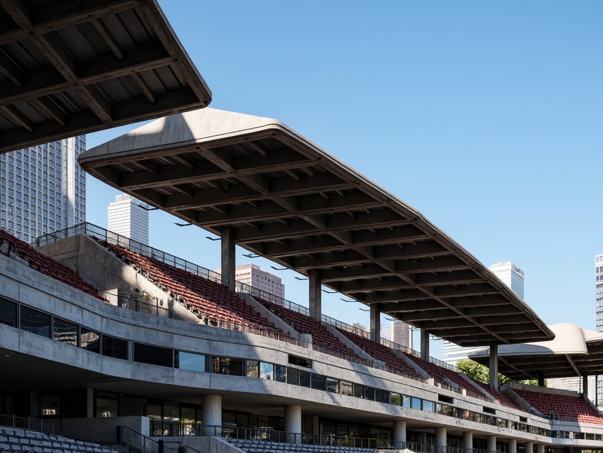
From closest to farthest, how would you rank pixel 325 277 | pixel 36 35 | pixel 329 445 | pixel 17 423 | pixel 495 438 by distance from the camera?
pixel 36 35
pixel 17 423
pixel 329 445
pixel 325 277
pixel 495 438

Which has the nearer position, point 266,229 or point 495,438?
point 266,229

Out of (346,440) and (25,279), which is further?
(346,440)

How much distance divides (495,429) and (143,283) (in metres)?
43.5

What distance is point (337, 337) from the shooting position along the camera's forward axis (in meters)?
58.6

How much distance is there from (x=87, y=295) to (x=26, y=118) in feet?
27.5

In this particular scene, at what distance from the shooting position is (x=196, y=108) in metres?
32.6

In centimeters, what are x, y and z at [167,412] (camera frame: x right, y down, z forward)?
(-667, 924, 4342)

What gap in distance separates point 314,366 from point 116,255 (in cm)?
1166

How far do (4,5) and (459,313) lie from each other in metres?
53.6

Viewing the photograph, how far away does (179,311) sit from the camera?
1581 inches

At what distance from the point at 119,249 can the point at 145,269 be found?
1832mm

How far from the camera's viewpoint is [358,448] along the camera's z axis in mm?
51619

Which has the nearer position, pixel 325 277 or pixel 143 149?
pixel 143 149

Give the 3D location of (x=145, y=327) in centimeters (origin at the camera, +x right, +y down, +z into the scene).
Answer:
(-649, 419, 3616)

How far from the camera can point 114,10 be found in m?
26.6

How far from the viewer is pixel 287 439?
44.1m

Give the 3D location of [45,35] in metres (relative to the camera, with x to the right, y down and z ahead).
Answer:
(-8.29, -6.17, 28.31)

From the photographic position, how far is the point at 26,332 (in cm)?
2844

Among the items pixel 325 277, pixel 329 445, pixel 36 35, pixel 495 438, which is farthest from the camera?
pixel 495 438

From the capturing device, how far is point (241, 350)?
130 ft

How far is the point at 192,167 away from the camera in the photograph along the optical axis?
41969mm

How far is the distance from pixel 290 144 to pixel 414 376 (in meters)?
27.9
